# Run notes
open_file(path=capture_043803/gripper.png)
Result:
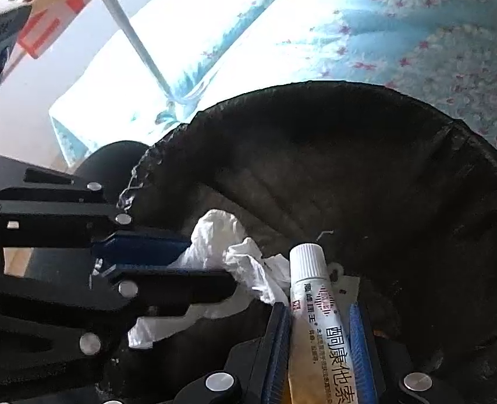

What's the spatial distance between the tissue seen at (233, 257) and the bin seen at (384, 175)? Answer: 9.0 cm
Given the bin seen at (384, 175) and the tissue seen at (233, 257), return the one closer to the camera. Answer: the tissue
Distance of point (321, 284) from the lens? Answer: 12.2 cm
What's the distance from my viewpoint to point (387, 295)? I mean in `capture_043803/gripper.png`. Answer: 23.8 cm
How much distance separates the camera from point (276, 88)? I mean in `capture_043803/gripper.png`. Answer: 17.8 cm
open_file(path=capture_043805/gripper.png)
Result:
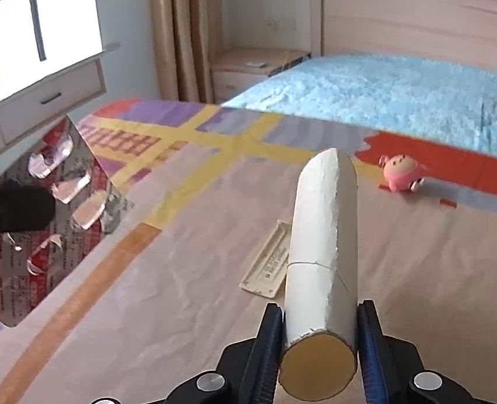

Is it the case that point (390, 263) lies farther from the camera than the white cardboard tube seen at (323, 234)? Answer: yes
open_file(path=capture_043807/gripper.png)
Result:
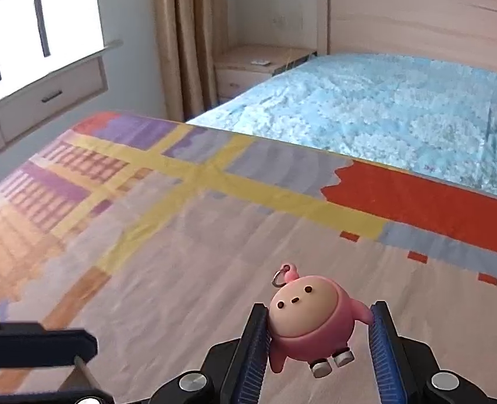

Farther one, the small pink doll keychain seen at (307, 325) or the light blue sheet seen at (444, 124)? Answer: the light blue sheet
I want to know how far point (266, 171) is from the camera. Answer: 32.0 cm
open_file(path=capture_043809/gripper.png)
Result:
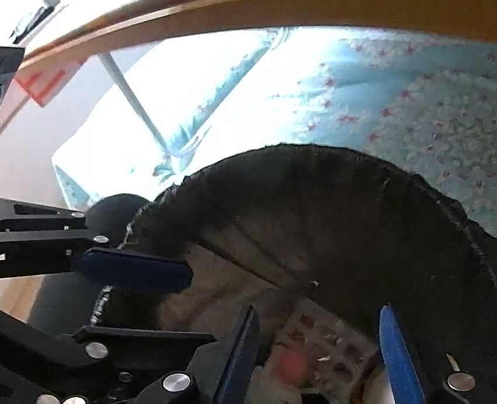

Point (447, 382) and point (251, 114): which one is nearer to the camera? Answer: point (447, 382)
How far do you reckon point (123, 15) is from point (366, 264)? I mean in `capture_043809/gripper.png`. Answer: 18.6 cm
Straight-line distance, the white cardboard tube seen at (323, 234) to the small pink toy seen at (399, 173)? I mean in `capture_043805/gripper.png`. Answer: 15.8 cm
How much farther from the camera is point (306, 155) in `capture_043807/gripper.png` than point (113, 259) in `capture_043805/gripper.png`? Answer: 8.0 cm
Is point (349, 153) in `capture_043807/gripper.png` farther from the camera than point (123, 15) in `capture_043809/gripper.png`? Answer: yes
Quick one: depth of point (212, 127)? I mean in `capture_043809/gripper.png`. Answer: 53.6 cm
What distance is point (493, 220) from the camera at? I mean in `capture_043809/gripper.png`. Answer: 26.4 cm
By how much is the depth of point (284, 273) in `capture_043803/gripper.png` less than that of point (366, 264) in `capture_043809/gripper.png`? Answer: 6.5 cm
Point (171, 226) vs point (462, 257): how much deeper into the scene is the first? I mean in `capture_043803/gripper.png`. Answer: 6.1 cm
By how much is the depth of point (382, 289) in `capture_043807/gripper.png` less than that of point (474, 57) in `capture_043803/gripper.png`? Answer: 10.6 cm
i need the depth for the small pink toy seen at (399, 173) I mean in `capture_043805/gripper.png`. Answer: 24.9 cm
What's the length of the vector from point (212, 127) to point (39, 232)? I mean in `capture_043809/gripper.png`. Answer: 41.4 cm
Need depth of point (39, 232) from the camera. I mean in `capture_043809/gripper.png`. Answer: 14.3 cm
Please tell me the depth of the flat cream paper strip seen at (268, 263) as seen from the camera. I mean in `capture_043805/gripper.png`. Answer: 22.4 cm
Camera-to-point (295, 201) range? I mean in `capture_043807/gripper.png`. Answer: 28.1 cm
